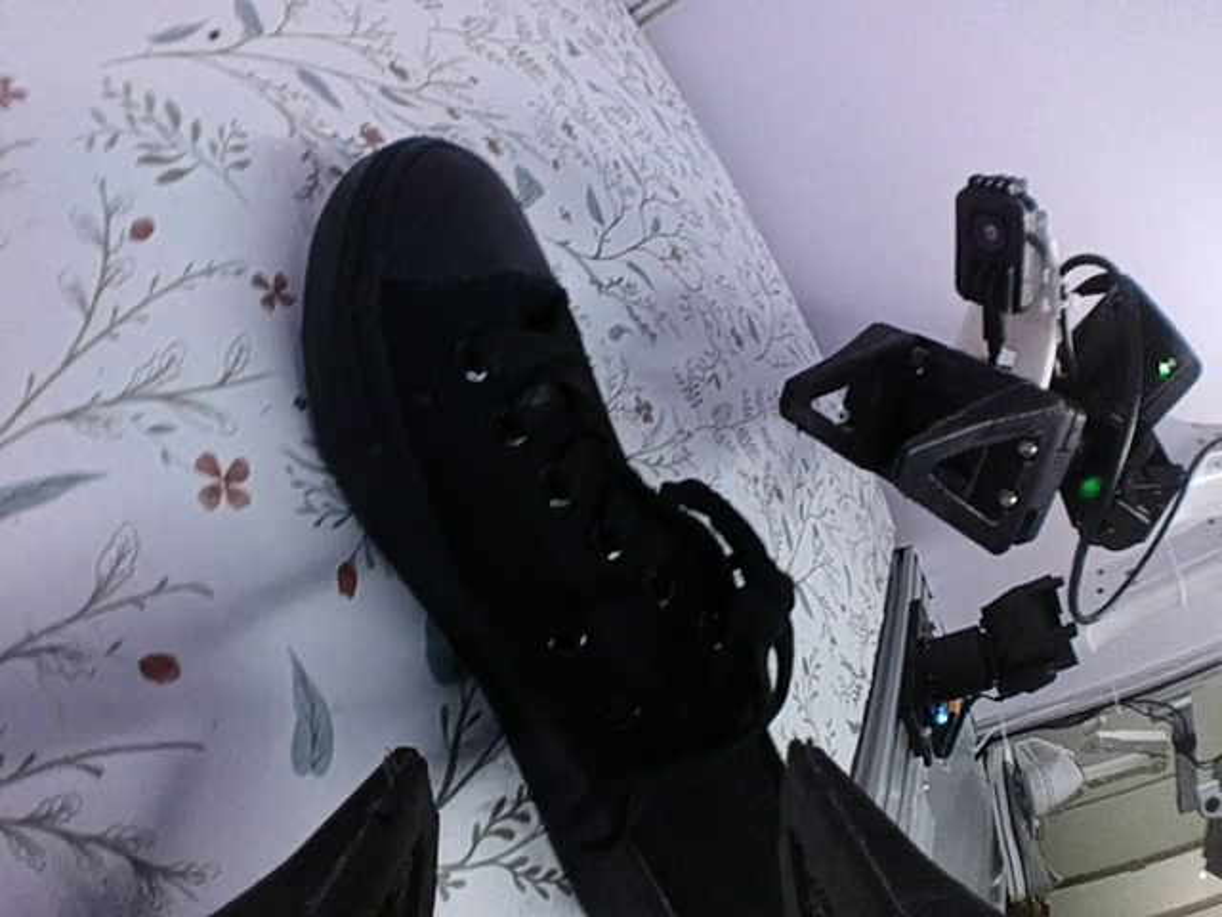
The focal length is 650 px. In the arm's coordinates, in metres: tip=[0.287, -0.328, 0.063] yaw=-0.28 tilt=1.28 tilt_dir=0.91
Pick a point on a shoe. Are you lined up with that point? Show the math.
Shoe: pixel (554, 516)
Spot straight below the gripper: (390, 791)
Gap right in the image ≈ 0.004 m
Gap up in the image ≈ 0.057 m
Image right, in the arm's axes = (cos(yaw), sin(yaw)) = (cos(-0.28), sin(-0.28)) = (0.961, -0.276)
Image up, in the arm's axes = (-sin(yaw), cos(yaw)) = (0.276, 0.961)
Move = gap right × image right + gap up × image up = 0.004 × (0.961, -0.276) + 0.057 × (0.276, 0.961) = (0.020, 0.054) m
New position = tip + move = (0.287, -0.328) + (0.020, 0.054) = (0.307, -0.274) m
Distance to move = √(0.020² + 0.054²) = 0.058 m
Lined up (within 0.02 m)? 0.058 ≥ 0.02, so no
